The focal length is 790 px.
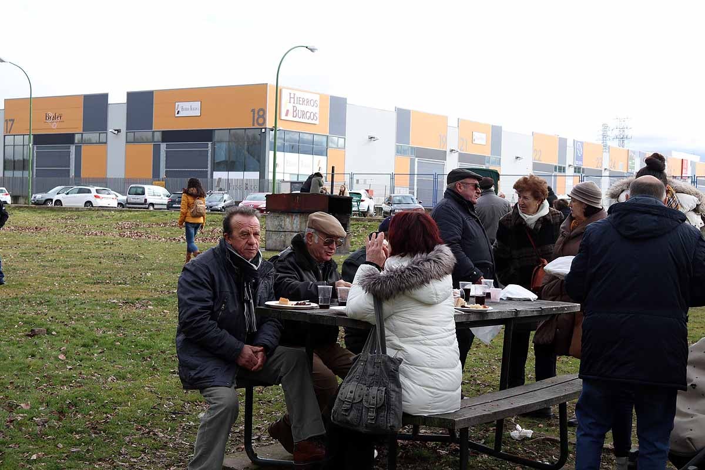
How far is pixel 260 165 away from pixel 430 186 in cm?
1205

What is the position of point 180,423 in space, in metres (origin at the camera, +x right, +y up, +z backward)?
(-1.23, -1.35, -5.67)

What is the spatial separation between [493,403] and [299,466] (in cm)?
118

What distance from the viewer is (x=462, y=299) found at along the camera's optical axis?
4984 millimetres

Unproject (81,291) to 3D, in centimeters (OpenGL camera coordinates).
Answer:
(-388, -81, -1137)

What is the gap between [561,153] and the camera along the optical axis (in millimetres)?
70625

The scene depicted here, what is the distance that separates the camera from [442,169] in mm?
60531

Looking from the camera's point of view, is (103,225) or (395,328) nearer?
(395,328)

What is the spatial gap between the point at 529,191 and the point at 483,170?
12.1 meters

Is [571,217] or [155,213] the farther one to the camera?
[155,213]

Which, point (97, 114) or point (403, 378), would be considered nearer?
point (403, 378)

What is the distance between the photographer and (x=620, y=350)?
382 cm

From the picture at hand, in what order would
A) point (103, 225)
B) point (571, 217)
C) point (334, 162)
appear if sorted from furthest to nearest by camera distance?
1. point (334, 162)
2. point (103, 225)
3. point (571, 217)

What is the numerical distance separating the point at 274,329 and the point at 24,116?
204 ft

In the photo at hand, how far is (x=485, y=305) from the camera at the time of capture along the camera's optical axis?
5172mm

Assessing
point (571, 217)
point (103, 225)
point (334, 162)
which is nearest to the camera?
point (571, 217)

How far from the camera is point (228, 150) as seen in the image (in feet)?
170

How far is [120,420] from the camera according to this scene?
223 inches

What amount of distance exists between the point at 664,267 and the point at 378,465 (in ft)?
7.40

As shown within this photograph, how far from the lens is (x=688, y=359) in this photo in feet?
13.5

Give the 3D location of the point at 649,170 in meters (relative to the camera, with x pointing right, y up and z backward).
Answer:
(2.48, 0.54, -6.63)

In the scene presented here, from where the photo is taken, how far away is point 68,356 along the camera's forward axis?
24.3 feet

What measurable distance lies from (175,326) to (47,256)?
885 centimetres
